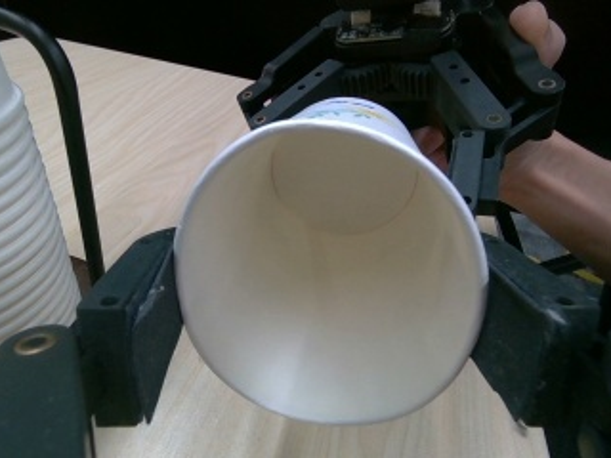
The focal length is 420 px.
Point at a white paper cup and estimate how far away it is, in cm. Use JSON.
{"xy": [331, 260], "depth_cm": 13.8}
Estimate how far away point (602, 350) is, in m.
0.061
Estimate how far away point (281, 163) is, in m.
0.142
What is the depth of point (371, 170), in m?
0.132
